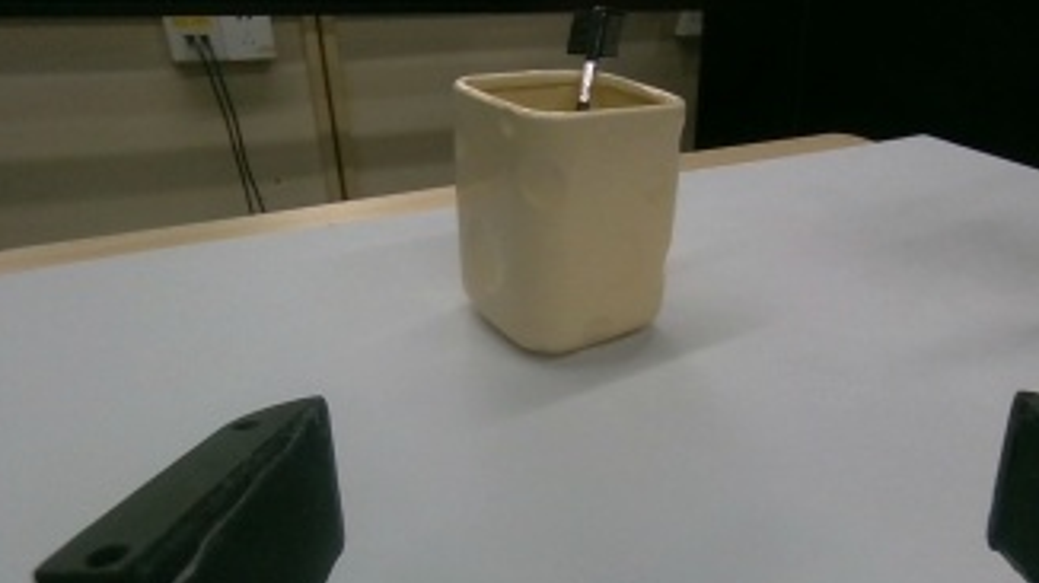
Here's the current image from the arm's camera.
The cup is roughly 9.5 centimeters across.
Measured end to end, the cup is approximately 13.5 centimeters.
